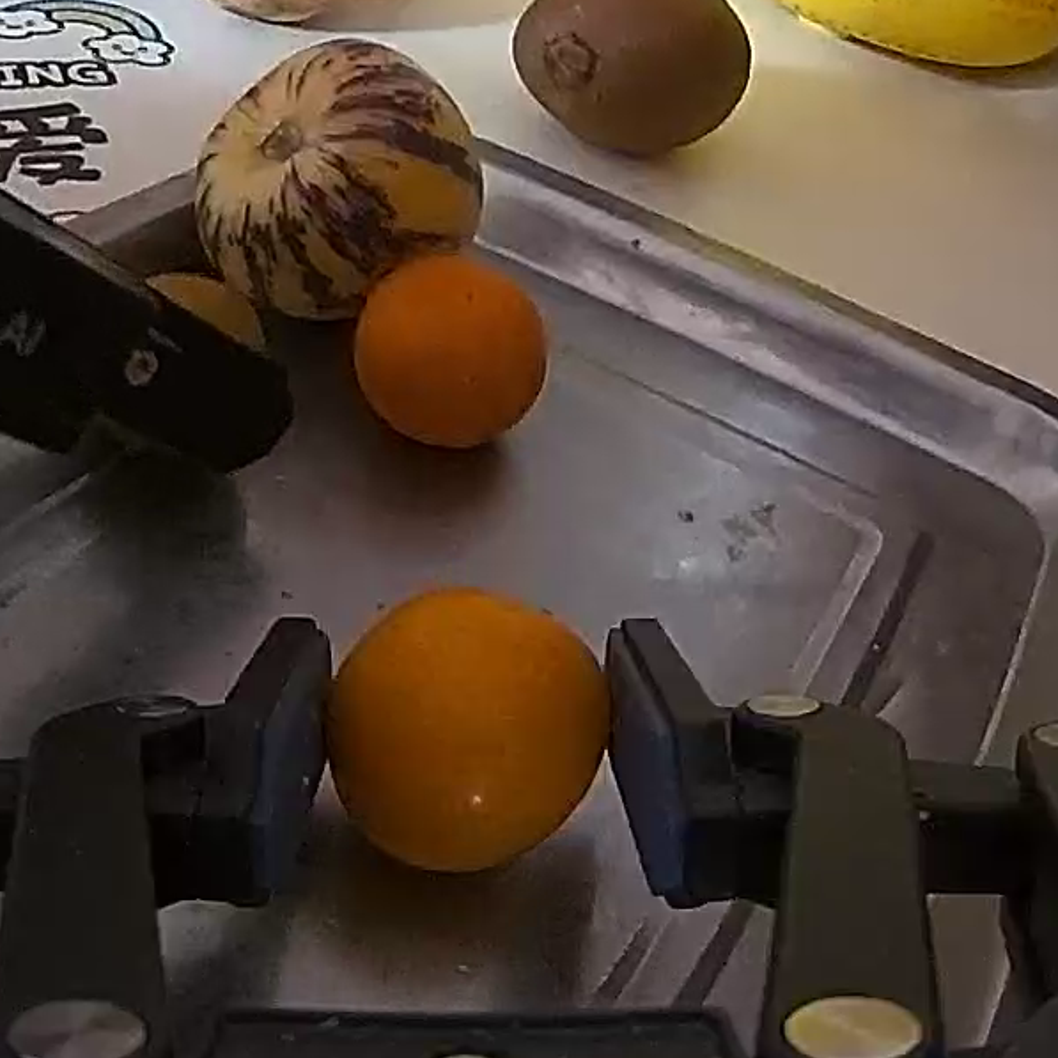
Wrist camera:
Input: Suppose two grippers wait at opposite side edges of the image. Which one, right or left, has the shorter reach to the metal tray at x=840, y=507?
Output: right
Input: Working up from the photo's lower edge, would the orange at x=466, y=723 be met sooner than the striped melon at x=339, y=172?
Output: yes
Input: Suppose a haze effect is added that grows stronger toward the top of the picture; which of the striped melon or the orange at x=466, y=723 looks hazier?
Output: the striped melon
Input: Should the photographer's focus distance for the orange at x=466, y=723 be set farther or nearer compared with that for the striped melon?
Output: nearer
